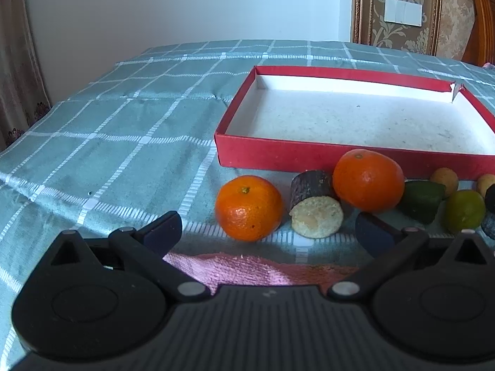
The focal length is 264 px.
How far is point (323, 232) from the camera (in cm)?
15.5
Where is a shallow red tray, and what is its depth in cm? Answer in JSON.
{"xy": [364, 123], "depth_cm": 28.7}
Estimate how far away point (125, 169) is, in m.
0.230
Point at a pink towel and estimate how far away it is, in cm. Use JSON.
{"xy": [262, 268], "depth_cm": 13.1}
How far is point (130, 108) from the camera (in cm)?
33.9
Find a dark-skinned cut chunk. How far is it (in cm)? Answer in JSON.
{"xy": [313, 203], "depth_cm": 15.0}
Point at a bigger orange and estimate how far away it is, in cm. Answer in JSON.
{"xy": [368, 180], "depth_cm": 13.1}
